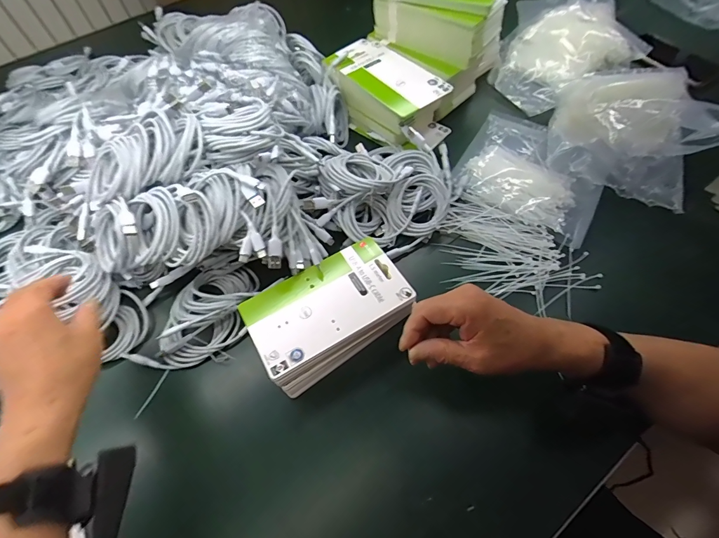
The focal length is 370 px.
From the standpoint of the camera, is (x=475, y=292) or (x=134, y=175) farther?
(x=134, y=175)

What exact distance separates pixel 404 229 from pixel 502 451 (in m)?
0.295

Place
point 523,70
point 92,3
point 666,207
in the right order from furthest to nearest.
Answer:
1. point 92,3
2. point 523,70
3. point 666,207

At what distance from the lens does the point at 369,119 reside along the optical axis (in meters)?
0.611

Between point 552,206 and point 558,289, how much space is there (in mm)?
122

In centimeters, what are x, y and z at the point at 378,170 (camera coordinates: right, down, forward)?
(2.7, -14.0, 52.7)

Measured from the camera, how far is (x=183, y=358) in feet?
1.457

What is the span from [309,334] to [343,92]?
0.427 meters

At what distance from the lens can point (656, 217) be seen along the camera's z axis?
50.8cm

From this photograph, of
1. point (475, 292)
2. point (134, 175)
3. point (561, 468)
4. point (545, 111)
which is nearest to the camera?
point (475, 292)

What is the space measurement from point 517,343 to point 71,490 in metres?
0.365

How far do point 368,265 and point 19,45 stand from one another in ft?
5.049

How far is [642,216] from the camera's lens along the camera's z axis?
1.712ft

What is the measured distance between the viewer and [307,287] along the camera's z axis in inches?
17.09

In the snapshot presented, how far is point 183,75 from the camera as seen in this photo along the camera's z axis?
51.5cm

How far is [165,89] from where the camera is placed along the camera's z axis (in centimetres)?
51.0

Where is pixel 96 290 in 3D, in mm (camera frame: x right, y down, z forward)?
(-332, 27, 466)

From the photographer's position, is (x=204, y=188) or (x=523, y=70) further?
(x=523, y=70)

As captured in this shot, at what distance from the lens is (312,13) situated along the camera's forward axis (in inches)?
48.17

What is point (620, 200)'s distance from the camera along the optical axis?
51.4cm

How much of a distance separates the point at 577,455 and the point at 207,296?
45.0cm

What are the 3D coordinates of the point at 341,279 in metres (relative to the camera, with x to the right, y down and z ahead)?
(-0.021, 0.012, 0.436)

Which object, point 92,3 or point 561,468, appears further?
point 92,3
